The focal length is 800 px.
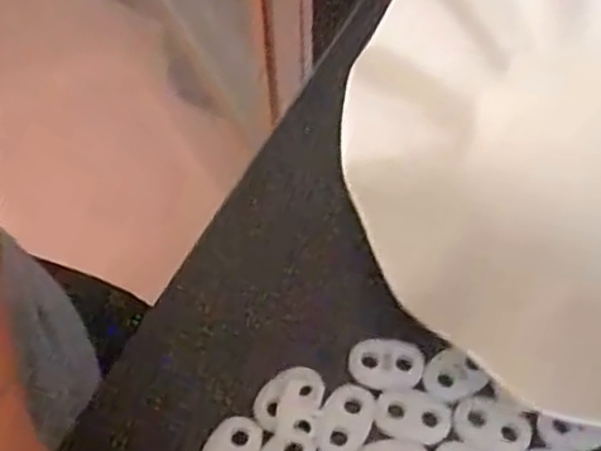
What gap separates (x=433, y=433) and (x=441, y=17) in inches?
5.65

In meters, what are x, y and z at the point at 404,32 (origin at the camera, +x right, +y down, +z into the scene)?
(0.036, -0.066, 0.275)

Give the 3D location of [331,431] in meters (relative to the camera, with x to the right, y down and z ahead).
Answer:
(0.009, 0.060, 0.231)

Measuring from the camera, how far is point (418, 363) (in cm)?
24.1

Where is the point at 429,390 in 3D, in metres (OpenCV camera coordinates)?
(0.039, 0.049, 0.237)

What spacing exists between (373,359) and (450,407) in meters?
0.027

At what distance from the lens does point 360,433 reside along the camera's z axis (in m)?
0.234

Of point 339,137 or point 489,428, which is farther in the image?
point 339,137

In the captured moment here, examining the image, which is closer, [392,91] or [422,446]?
[422,446]

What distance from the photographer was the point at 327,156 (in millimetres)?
258

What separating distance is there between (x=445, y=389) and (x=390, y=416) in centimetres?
1.8

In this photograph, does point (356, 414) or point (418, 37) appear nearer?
point (356, 414)

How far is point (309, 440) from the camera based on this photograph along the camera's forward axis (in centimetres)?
22.9

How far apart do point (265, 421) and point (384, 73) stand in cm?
12.1

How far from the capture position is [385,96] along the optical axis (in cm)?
26.8

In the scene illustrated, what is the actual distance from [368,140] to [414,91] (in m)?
0.028

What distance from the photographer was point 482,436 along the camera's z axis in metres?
0.232

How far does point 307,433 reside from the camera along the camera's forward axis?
9.05 inches

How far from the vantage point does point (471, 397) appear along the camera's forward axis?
23.6 cm

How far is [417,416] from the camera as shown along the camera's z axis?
9.24 inches
